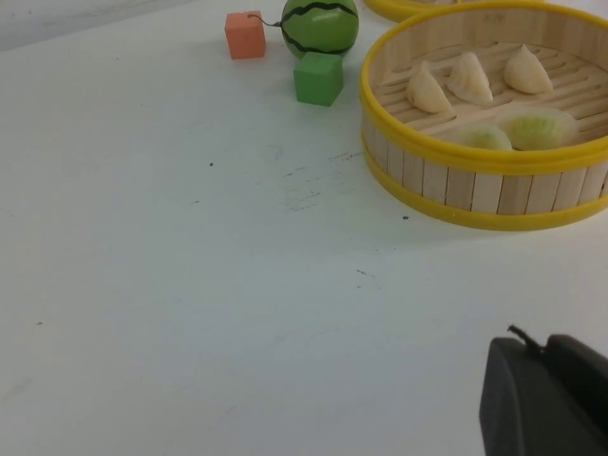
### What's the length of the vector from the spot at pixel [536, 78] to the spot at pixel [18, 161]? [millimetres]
465 mm

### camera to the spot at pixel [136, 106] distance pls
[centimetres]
58.6 cm

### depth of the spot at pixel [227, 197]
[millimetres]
471 mm

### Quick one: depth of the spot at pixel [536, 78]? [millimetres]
463 mm

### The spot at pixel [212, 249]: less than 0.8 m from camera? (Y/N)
Y

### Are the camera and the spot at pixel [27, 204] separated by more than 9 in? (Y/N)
Y

